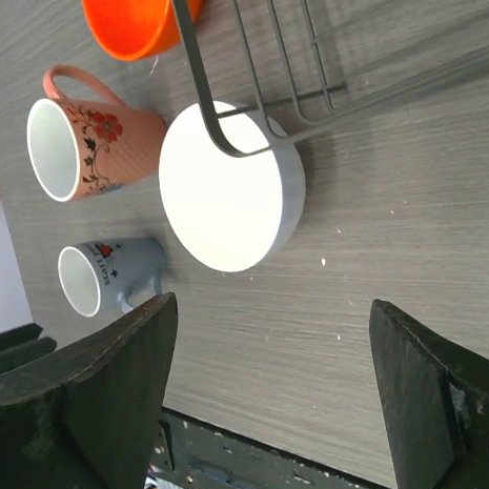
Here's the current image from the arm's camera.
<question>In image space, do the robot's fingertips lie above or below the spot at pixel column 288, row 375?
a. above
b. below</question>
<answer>a</answer>
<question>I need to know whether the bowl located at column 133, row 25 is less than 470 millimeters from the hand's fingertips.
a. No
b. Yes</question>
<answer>b</answer>
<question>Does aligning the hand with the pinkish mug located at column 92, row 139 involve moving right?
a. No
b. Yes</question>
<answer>a</answer>
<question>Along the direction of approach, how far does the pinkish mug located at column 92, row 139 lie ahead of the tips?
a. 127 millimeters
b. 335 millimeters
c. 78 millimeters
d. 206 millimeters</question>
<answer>d</answer>
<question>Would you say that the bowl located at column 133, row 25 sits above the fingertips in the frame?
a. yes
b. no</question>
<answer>a</answer>
